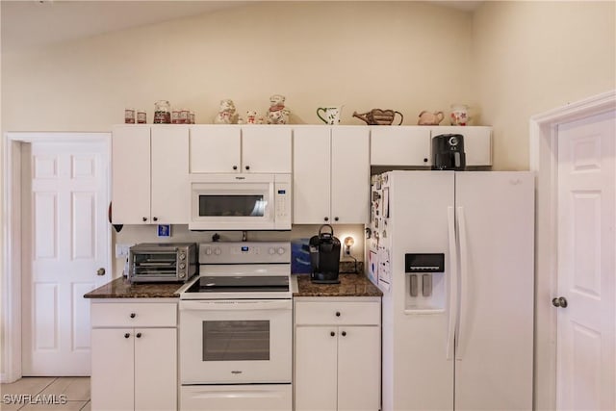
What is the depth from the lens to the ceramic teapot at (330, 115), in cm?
277.9
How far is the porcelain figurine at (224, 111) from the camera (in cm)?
282.0
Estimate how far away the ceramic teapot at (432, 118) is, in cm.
282.0
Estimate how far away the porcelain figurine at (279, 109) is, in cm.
280.1
